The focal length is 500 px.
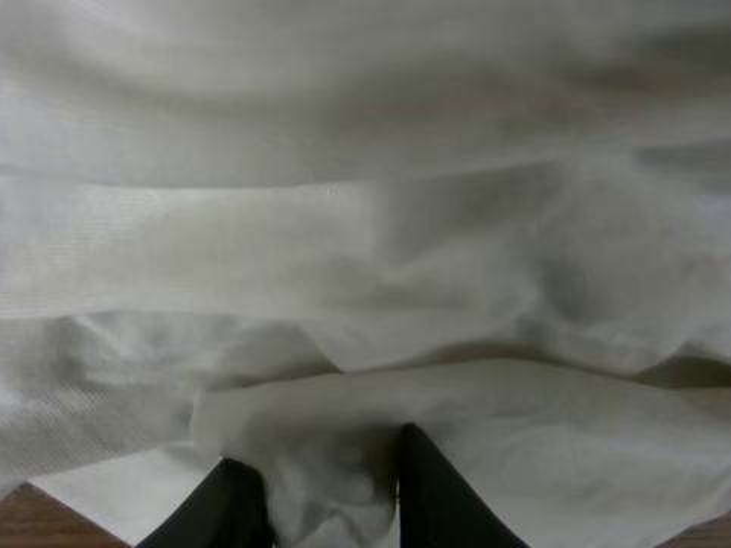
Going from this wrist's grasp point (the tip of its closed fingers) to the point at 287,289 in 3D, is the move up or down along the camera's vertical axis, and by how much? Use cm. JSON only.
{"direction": "up", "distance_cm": 3.2}

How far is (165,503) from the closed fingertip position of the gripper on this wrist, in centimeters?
4.1

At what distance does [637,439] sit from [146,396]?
0.096 meters

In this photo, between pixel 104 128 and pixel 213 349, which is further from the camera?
pixel 213 349

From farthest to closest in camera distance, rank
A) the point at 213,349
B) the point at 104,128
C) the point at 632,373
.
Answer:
the point at 632,373 > the point at 213,349 > the point at 104,128

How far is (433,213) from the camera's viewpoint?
0.257ft

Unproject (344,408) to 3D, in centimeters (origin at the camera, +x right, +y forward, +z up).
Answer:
(-0.4, 8.7, -2.4)

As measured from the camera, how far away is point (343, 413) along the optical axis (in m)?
0.087

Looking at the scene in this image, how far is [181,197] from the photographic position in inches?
2.83

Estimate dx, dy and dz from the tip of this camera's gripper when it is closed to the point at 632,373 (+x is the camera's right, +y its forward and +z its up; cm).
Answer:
(6.0, 0.8, 1.4)

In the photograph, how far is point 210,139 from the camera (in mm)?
66

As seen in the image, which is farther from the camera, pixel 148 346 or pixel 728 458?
pixel 728 458

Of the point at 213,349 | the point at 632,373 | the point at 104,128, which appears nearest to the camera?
the point at 104,128

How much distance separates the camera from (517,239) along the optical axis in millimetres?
84

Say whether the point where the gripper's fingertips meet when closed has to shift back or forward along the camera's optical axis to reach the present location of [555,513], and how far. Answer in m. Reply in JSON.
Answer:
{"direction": "forward", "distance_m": 0.018}

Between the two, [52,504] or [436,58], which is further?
[52,504]

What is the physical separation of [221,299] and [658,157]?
0.074m

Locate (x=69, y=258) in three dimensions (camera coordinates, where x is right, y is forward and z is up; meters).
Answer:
(-0.043, 0.069, 0.002)

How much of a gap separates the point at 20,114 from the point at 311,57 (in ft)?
0.123

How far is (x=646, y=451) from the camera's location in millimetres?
106

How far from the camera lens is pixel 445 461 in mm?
78

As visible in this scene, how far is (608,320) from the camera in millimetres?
95

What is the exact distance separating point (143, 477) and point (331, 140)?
0.258 feet

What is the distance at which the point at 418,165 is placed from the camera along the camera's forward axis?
74mm

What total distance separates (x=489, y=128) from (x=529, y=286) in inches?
1.17

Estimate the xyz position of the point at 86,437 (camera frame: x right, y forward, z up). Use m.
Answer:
(-0.046, 0.079, -0.027)

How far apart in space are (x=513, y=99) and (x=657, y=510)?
0.104 m
